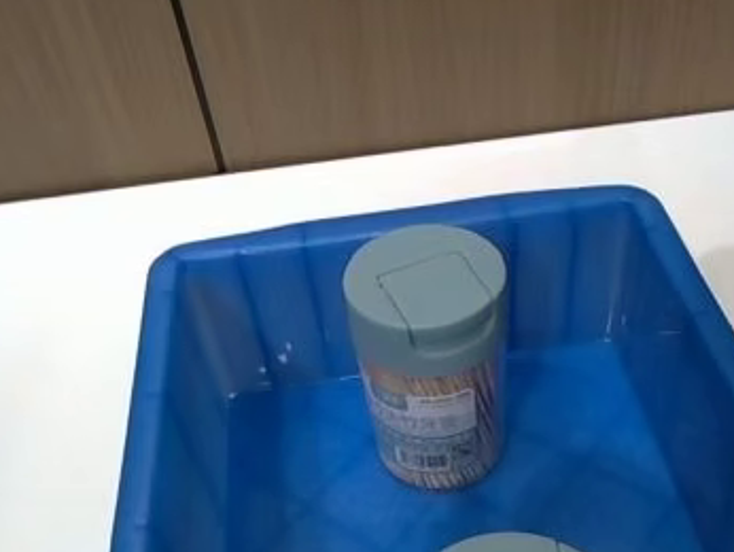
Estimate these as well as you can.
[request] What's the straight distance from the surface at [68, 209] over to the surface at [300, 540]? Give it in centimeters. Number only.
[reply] 25.9
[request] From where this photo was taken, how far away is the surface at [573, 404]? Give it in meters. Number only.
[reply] 0.314
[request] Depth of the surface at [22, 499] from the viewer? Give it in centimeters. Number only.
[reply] 31.8
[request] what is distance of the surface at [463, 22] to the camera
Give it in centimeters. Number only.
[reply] 43.8
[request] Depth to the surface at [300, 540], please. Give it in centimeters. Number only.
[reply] 28.1
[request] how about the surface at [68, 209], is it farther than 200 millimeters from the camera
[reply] yes
